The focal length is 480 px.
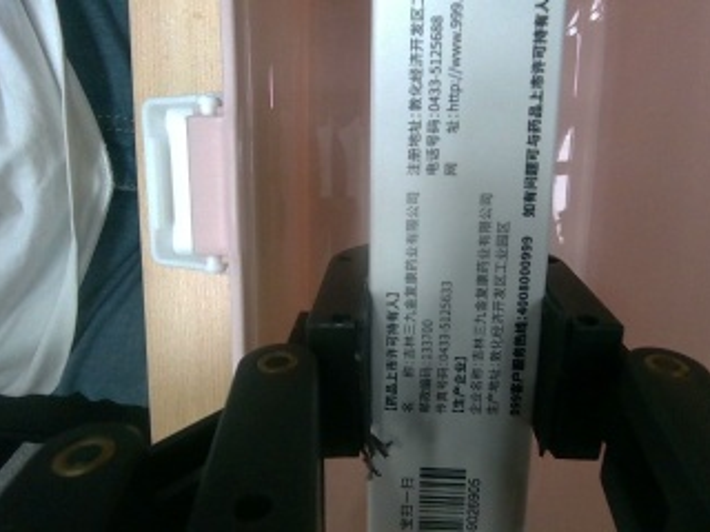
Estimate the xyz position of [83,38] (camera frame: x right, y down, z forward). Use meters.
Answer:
(-0.135, -0.113, 0.250)

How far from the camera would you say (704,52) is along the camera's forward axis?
16.6cm

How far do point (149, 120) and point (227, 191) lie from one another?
39 mm

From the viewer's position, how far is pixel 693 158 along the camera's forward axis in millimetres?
172

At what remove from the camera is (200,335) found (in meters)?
0.253

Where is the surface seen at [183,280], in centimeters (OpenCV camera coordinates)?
(-8.5, 0.7, 24.8)

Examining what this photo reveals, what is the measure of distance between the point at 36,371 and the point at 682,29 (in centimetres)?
38.1

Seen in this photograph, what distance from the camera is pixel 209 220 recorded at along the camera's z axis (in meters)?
0.115

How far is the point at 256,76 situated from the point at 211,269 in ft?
0.154

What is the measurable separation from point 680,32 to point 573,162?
2.78 inches

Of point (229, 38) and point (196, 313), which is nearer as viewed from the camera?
point (229, 38)

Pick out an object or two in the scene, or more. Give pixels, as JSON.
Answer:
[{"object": "medicine carton", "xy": [453, 222]}]

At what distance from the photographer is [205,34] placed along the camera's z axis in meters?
0.226

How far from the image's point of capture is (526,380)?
0.265 ft

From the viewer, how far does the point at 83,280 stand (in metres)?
0.282

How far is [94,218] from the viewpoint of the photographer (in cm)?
26.3

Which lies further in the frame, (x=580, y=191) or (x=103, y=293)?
(x=103, y=293)

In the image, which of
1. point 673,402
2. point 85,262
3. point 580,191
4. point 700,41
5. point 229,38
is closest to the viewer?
point 673,402
